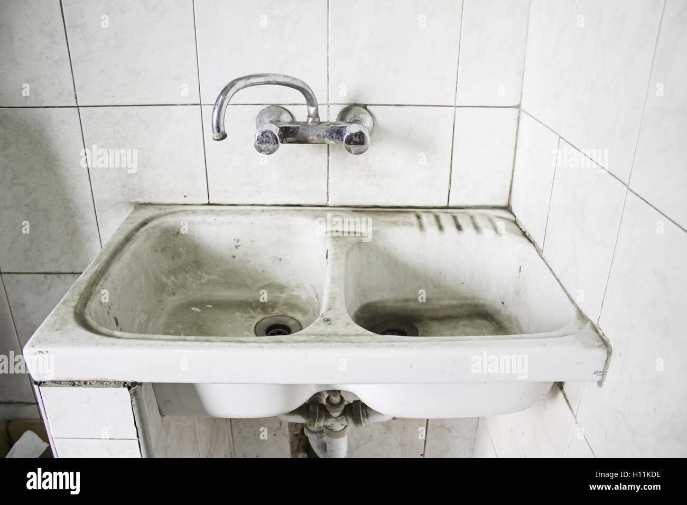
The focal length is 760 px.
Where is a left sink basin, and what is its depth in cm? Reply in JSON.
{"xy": [206, 278], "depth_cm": 123.2}
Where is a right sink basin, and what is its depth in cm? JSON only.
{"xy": [452, 280], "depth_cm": 117.7}
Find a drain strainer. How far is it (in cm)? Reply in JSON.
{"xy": [396, 328], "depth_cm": 114.6}
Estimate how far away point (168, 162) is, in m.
1.19
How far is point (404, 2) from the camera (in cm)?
109.4
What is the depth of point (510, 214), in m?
1.20
